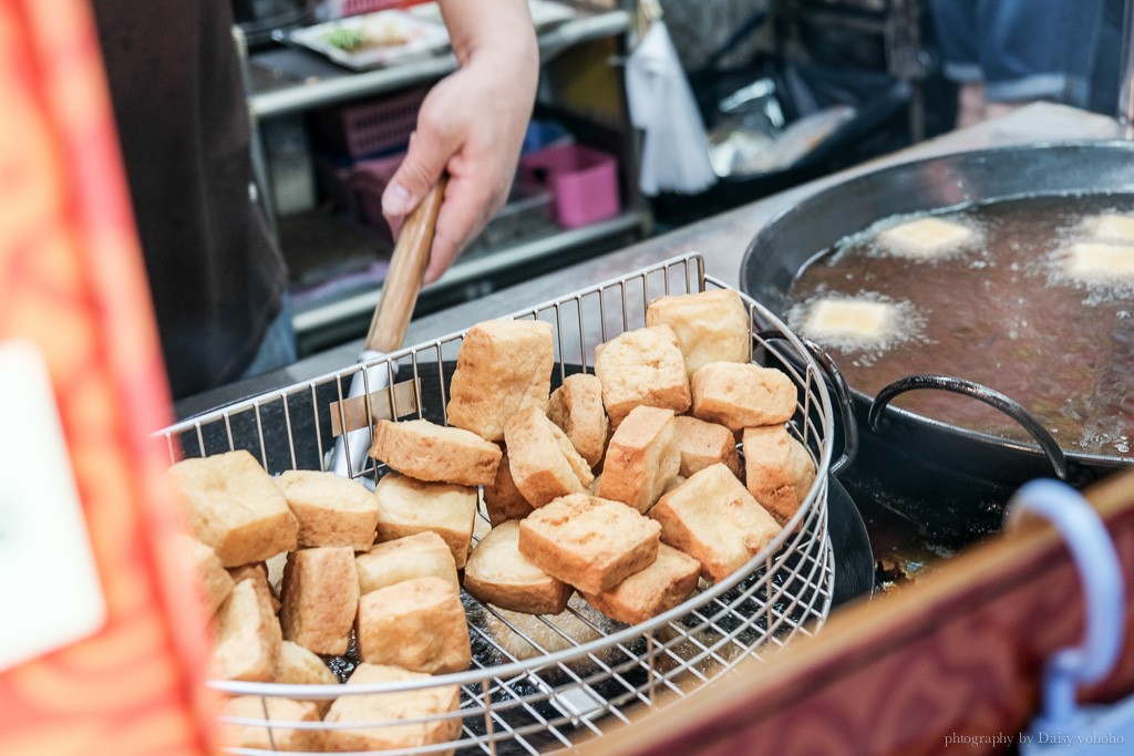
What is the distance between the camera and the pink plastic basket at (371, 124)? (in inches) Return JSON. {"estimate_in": 95.7}
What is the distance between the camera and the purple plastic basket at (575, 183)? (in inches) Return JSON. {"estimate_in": 97.6}
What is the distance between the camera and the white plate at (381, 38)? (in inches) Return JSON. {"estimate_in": 92.1}
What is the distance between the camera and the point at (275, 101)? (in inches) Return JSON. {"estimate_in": 86.7}
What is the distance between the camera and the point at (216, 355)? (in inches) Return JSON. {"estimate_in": 67.7}
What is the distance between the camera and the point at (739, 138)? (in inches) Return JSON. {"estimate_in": 105.1}
